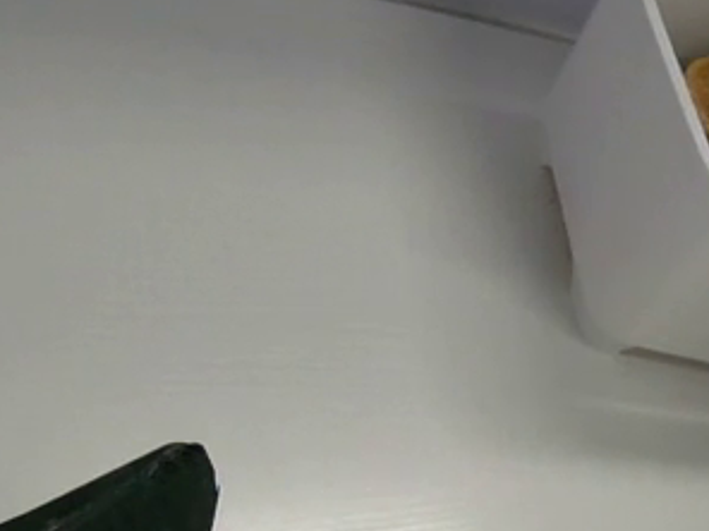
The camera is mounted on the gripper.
The camera is separated from point x=200, y=285 by 0.51 m.
The camera's distance to point x=185, y=161 comes out to 0.57 m.
In this photo, of point x=429, y=510 and point x=614, y=336, the more distant one is point x=614, y=336.
The picture puts point x=590, y=249 at a depth of 0.59 m.
Point x=566, y=331 lies at roughly 0.59 m from the camera.
